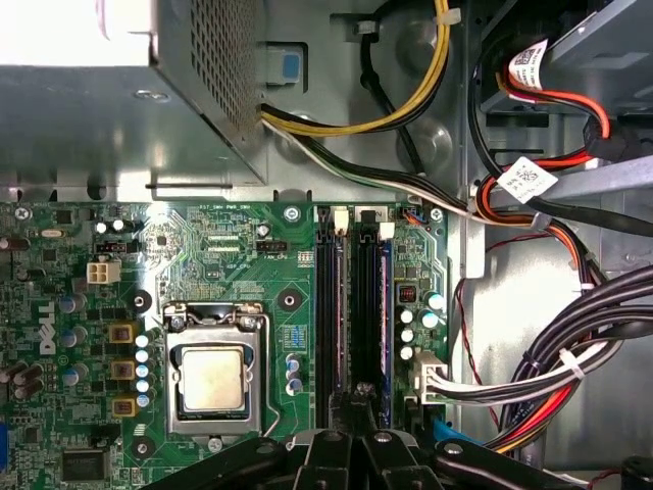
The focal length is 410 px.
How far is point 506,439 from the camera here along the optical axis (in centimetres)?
15.8

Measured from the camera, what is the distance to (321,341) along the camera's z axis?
20.1 cm

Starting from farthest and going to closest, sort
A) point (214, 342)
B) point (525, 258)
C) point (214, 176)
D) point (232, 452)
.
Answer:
point (525, 258) > point (214, 342) > point (214, 176) > point (232, 452)

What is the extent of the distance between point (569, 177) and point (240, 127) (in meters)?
0.11

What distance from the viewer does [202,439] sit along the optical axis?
0.20 meters

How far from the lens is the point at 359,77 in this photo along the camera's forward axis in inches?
8.37

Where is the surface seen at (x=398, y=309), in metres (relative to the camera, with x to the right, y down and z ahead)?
(0.036, 0.029, 0.199)

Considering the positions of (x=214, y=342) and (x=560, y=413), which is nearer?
(x=214, y=342)

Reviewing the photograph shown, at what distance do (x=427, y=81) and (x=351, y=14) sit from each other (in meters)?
0.09

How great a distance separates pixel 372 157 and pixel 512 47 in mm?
82

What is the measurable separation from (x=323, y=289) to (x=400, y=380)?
0.200 feet

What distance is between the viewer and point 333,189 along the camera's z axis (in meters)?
0.21

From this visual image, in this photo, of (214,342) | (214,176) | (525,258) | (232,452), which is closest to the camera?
(232,452)

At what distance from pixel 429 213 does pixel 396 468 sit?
0.439ft

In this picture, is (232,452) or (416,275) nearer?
(232,452)

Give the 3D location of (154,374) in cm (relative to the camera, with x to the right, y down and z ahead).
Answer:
(-8.6, 6.2, 20.2)

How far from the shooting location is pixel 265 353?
20.3cm

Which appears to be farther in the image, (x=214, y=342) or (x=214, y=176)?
(x=214, y=342)

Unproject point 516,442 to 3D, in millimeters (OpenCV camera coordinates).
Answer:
(75, 75, 157)

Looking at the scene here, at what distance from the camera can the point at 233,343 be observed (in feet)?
0.66

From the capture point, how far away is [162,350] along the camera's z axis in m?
0.20

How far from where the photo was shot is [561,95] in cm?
13.7

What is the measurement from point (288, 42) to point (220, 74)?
0.402 ft
